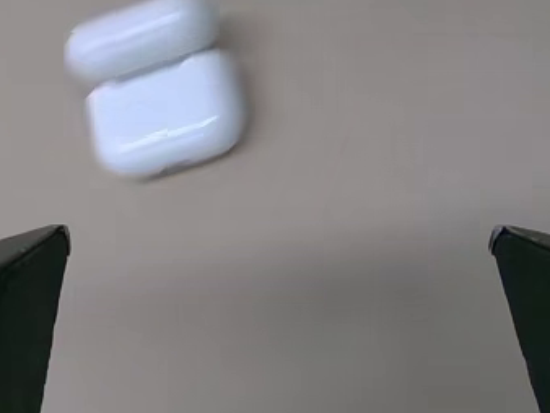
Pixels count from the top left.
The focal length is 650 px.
The case at pixel (163,85) is how far from pixel (215,8), in cm? Number only.

2.9

In this picture, how far from the camera is the case at pixel (163,85), in cm? Number only.

19.0

What's the range from the camera to pixel (215,8), in cm? Number only.

19.5

If you measured straight from pixel (192,163) to pixel (269,134) with a ruler, what would you get, in cm? Number only.

2.4

Is the camera more than 28 cm away from pixel (158,15)?

No

From this vantage point, how far off is pixel (300,106), in cm? Number only.

18.5

